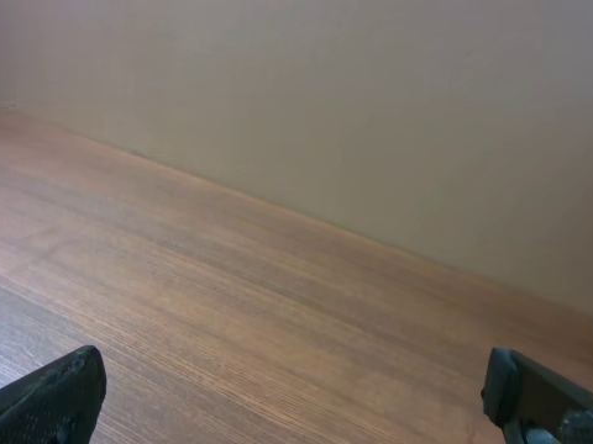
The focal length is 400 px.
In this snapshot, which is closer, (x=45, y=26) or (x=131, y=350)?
(x=131, y=350)

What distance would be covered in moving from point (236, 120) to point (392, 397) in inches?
18.84

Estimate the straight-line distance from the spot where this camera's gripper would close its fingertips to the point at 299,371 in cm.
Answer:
27.2

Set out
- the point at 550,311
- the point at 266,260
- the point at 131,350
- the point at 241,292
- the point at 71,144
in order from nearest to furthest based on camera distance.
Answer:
the point at 131,350, the point at 241,292, the point at 266,260, the point at 550,311, the point at 71,144

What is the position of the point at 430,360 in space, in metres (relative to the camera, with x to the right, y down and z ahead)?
(0.135, 0.140, 0.400)

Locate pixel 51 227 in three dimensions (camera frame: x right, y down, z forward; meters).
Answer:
(-0.286, 0.007, 0.467)

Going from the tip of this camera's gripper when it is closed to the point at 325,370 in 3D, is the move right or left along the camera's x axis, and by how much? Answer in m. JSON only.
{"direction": "right", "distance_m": 0.025}

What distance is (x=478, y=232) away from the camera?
577 millimetres

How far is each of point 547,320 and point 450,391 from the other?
0.24 metres

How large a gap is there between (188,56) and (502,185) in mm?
517

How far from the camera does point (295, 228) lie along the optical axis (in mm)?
605

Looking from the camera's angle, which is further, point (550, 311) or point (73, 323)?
point (550, 311)

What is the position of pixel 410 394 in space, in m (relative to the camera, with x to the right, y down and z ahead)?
(0.102, 0.153, 0.353)

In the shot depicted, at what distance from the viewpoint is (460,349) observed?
0.42 meters

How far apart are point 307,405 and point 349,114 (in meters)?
0.41

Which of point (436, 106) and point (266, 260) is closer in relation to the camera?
point (266, 260)

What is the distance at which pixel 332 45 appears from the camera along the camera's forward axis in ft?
1.85

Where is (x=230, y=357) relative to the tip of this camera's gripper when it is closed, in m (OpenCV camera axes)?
(-0.058, 0.083, 0.253)

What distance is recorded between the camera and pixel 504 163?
0.54 metres

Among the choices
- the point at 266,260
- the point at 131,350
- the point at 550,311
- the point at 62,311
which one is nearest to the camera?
the point at 131,350

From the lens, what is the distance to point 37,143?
2.251ft

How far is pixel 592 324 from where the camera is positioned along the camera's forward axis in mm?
532

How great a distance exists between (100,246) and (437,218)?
17.89 inches

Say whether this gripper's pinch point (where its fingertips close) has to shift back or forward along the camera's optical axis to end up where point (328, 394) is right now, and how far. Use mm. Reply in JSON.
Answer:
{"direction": "forward", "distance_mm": 239}

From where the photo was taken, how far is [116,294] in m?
0.39

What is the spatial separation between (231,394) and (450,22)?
50.1 centimetres

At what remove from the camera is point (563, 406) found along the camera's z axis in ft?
0.23
